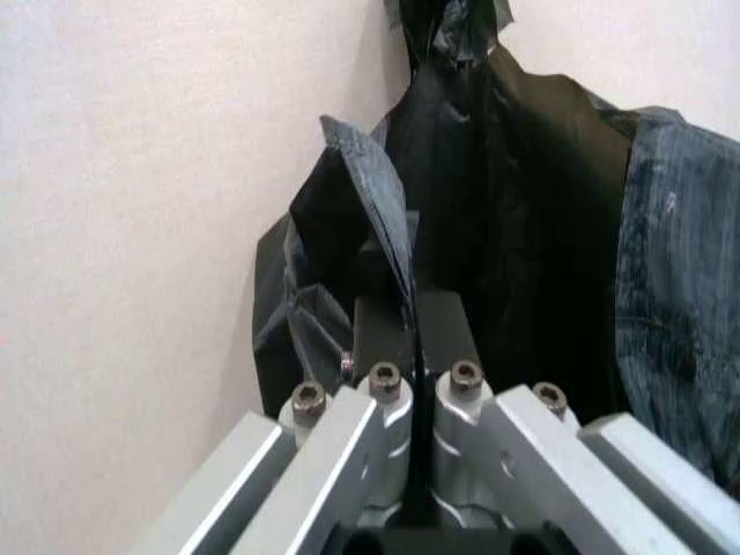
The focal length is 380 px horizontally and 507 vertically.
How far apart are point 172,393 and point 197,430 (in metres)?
0.027

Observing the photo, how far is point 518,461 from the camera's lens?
0.074 m

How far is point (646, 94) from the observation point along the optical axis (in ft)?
1.078

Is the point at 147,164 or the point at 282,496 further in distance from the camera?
the point at 147,164

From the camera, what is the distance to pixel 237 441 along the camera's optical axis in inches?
3.04

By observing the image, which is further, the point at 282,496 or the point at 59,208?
the point at 59,208

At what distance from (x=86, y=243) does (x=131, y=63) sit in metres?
0.080

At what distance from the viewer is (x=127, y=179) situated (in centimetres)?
21.1

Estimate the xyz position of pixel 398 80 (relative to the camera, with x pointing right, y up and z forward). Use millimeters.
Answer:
(20, 101, 252)

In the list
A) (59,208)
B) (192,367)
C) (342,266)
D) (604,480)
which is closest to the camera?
(604,480)

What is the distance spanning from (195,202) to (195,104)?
0.140 feet

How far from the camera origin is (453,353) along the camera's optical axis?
0.337 ft

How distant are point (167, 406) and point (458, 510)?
221mm

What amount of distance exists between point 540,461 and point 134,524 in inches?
11.53

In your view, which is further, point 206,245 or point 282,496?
point 206,245

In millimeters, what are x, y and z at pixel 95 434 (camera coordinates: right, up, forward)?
(-174, -73, 237)

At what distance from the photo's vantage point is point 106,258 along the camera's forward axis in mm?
216

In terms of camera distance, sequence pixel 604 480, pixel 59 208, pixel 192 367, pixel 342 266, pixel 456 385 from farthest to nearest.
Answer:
pixel 192 367
pixel 59 208
pixel 342 266
pixel 456 385
pixel 604 480

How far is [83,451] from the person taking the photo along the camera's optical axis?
0.777 feet

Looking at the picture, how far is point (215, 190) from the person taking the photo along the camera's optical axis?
0.228 m

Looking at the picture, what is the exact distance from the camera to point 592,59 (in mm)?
303

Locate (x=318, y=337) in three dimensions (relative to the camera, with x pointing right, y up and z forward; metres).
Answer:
(-0.020, -0.017, 0.148)

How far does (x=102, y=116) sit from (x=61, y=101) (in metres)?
0.018
